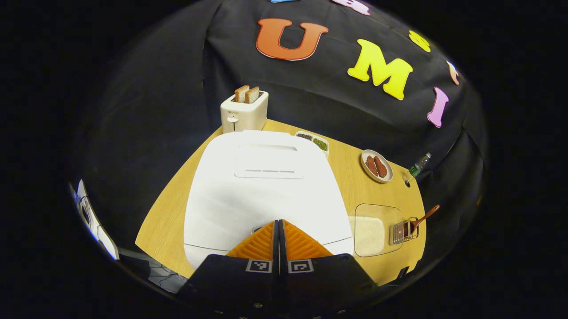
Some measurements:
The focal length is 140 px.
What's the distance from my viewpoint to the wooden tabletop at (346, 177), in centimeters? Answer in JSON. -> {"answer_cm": 46.3}
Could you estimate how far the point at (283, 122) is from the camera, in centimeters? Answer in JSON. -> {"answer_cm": 69.6}
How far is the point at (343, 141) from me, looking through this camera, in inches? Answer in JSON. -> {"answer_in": 28.7}
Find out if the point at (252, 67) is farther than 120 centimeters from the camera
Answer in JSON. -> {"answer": false}
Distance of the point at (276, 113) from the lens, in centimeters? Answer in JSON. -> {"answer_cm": 66.7}
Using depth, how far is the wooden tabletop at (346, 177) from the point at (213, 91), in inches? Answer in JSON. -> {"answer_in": 30.3}
